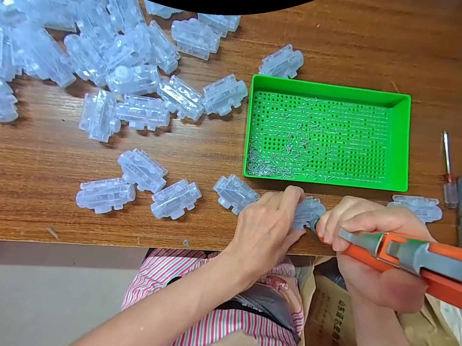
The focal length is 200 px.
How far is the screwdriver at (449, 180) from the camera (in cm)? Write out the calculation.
Edge pixels: (445, 130), (451, 208)
Physical size across the line of sight ~ 13.4 cm
Apparent size = sqrt((451 - 445)**2 + (208 - 130)**2) = 78 px
Distance = focal length * physical size / apparent size = 200 * 13.4 / 78 = 34.4 cm
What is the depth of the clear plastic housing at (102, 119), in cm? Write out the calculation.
Edge pixels: (101, 89), (101, 142)
Physical size across the line of sight ~ 7.5 cm
Apparent size = 142 - 89 = 53 px
Distance = focal length * physical size / apparent size = 200 * 7.5 / 53 = 28.3 cm
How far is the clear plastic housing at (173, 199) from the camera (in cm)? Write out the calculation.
Edge pixels: (152, 213), (198, 188)
Physical size across the line of sight ~ 7.7 cm
Apparent size = sqrt((198 - 152)**2 + (213 - 188)**2) = 52 px
Distance = focal length * physical size / apparent size = 200 * 7.7 / 52 = 29.6 cm
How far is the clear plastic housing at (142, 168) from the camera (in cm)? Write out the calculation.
Edge pixels: (121, 154), (162, 188)
Physical size across the line of sight ~ 7.8 cm
Apparent size = sqrt((162 - 121)**2 + (188 - 154)**2) = 53 px
Distance = focal length * physical size / apparent size = 200 * 7.8 / 53 = 29.4 cm
